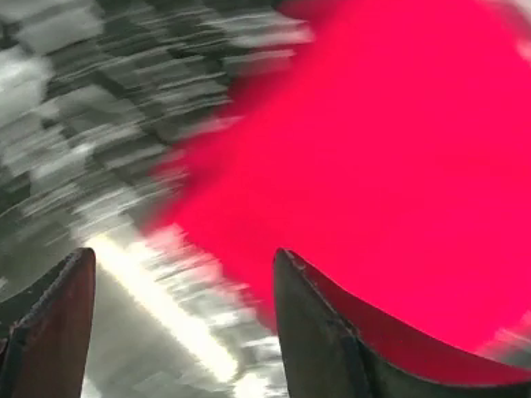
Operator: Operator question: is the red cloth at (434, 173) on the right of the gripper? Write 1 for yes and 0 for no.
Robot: 1
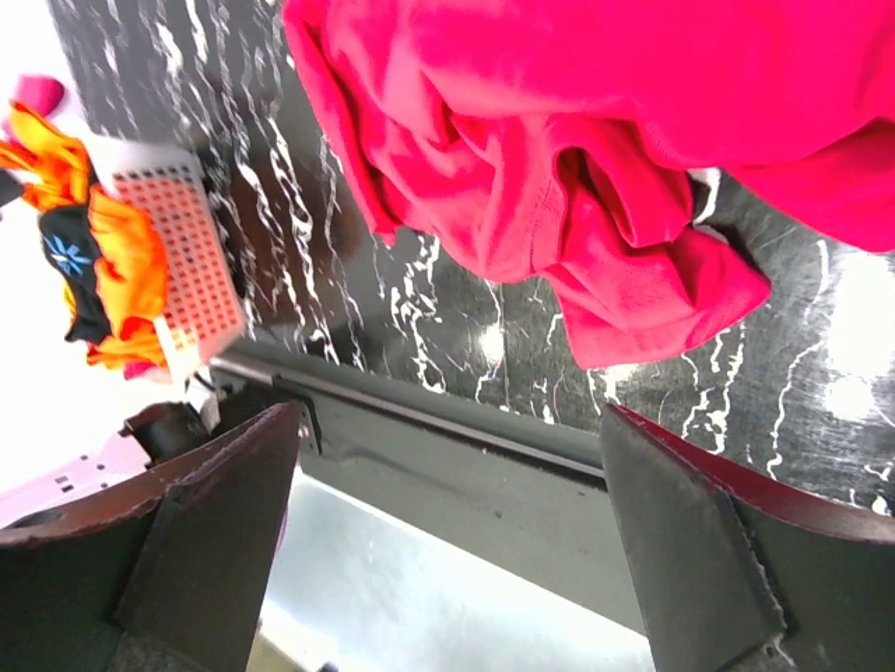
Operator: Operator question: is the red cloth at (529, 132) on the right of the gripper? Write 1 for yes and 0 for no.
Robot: 1
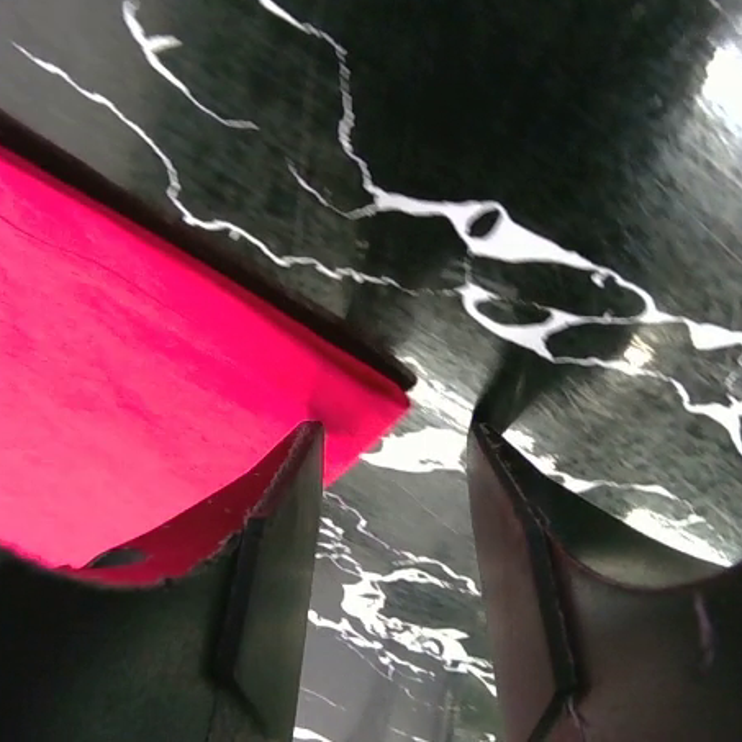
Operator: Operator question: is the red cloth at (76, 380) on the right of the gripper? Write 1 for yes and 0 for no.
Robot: 0
